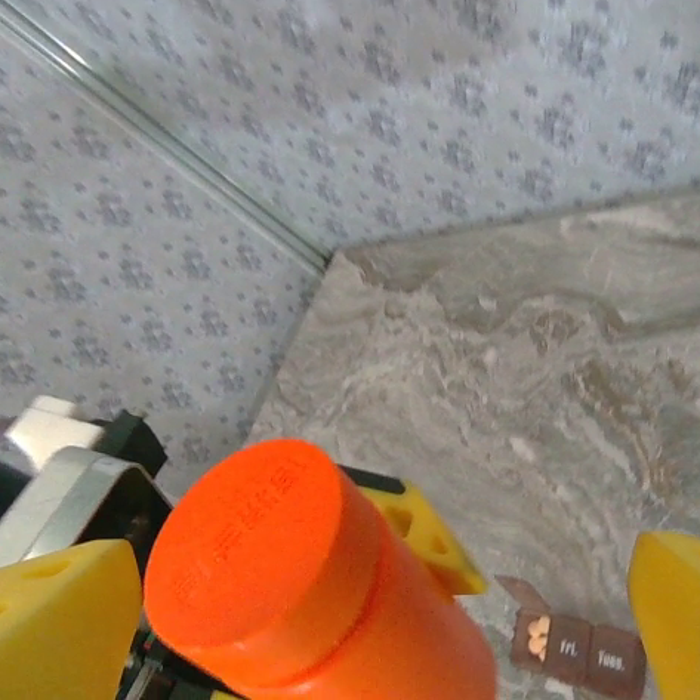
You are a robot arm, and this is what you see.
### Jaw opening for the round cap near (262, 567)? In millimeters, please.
44 millimeters

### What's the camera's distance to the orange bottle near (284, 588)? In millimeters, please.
106 millimeters

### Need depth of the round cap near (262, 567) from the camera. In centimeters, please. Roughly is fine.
11 centimeters

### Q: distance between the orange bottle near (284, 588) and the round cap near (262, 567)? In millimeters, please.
8 millimeters

